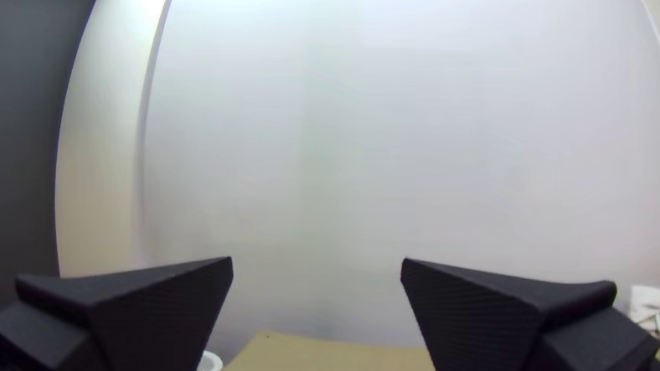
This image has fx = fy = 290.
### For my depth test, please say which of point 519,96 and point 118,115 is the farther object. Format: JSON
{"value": "point 118,115"}

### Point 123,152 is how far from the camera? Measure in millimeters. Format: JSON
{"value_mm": 705}

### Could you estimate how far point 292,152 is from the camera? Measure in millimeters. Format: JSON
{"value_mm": 640}

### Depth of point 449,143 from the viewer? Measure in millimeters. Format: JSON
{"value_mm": 594}

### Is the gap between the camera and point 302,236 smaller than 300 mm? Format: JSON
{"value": false}

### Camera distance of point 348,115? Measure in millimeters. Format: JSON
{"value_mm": 624}

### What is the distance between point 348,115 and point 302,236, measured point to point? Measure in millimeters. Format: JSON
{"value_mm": 286}

